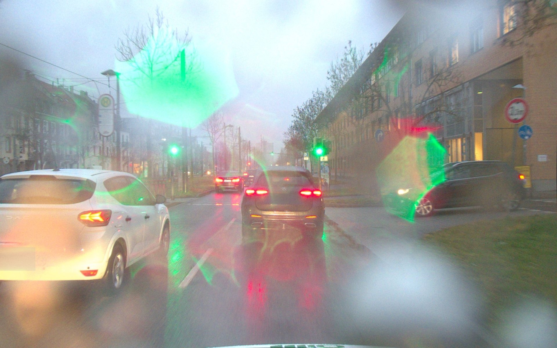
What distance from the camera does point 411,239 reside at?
33.0 feet

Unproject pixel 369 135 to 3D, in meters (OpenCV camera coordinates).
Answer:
(3.58, -1.41, 19.49)

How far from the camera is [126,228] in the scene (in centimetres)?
586

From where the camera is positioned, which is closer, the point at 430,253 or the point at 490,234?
the point at 430,253

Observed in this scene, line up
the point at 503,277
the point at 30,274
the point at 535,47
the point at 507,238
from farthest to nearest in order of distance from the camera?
the point at 535,47
the point at 507,238
the point at 503,277
the point at 30,274

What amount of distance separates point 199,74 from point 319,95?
83.1 ft

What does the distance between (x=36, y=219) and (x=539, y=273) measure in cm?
606

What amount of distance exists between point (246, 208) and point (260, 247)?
791mm

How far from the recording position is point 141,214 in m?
6.68

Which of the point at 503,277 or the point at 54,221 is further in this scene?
the point at 503,277

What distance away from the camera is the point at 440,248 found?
7.87 m

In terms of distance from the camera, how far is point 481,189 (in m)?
11.4

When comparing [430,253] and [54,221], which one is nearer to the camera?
[54,221]

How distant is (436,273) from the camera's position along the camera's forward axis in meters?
6.43

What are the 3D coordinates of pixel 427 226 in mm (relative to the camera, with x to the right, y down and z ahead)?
(3672, 1333, 11921)

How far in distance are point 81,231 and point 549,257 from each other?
6.45 meters

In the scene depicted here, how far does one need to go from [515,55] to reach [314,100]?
35.7 metres

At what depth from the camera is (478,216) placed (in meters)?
13.2

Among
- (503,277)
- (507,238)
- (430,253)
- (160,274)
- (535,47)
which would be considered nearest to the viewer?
(503,277)

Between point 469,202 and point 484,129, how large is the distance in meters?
3.25

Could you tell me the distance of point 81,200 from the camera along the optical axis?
5.05 m

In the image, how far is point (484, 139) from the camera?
1150cm

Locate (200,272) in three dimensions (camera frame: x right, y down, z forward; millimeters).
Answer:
(-1255, 1471, 7133)
